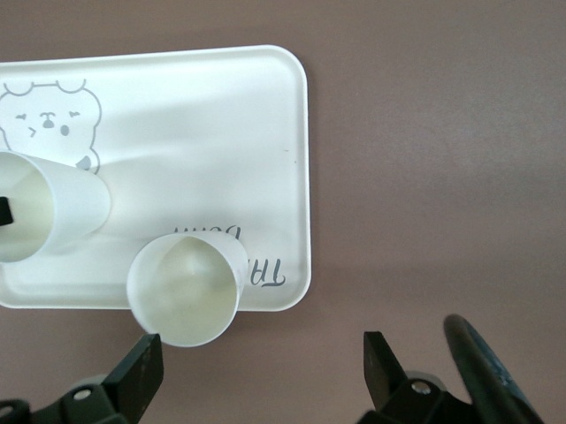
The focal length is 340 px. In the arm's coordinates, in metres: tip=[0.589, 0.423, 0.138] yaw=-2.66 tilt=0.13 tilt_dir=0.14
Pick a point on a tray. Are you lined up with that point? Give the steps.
Tray: at (193, 136)
Where the gripper would land: (289, 271)
Gap right in the picture ≈ -0.083 m
Gap up in the picture ≈ 0.117 m
Picture right, in the arm's axes = (cos(yaw), sin(yaw)) = (cos(-2.66), sin(-2.66)) = (-0.886, -0.463)
Picture up, in the arm's axes = (-sin(yaw), cos(yaw)) = (0.463, -0.886)
Move = gap right * picture right + gap up * picture up = -0.083 * (-0.886, -0.463) + 0.117 * (0.463, -0.886) = (0.128, -0.065) m
Target = tip + move = (0.589, 0.423) + (0.128, -0.065) = (0.717, 0.358) m
Distance to move = sqrt(0.128^2 + (-0.065)^2) = 0.144 m
Lined up (within 0.02 m)? 0.144 >= 0.02, so no
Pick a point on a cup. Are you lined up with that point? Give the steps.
Cup: at (54, 202)
Where the gripper would land: (289, 271)
Gap right in the picture ≈ -0.152 m
Gap up in the picture ≈ 0.064 m
Picture right, in the arm's axes = (cos(yaw), sin(yaw)) = (cos(-2.66), sin(-2.66)) = (-0.886, -0.463)
Picture up, in the arm's axes = (-sin(yaw), cos(yaw)) = (0.463, -0.886)
Move = gap right * picture right + gap up * picture up = -0.152 * (-0.886, -0.463) + 0.064 * (0.463, -0.886) = (0.164, 0.014) m
Target = tip + move = (0.589, 0.423) + (0.164, 0.014) = (0.753, 0.437) m
Distance to move = sqrt(0.164^2 + 0.014^2) = 0.165 m
Lined up (within 0.02 m)? 0.165 >= 0.02, so no
